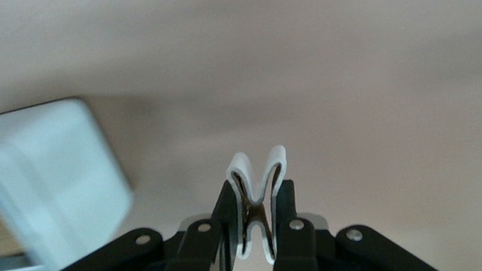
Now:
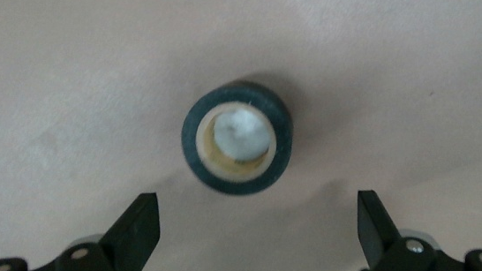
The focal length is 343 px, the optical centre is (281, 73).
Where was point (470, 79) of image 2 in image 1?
out of view
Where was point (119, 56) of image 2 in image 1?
out of view
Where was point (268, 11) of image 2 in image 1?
out of view
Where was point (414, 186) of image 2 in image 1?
[438, 0]
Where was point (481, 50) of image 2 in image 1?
out of view
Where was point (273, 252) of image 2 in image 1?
[336, 24]
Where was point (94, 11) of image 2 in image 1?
out of view
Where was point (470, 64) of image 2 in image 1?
out of view
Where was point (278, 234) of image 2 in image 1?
[344, 13]
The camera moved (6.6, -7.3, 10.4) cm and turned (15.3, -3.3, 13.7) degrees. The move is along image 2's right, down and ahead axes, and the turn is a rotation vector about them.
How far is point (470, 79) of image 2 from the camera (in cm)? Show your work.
In image 1: out of view, so can't triangulate
Depth by eye ≈ 16.3 cm
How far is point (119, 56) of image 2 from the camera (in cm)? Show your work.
In image 1: out of view, so can't triangulate
Depth by eye ≈ 17.6 cm
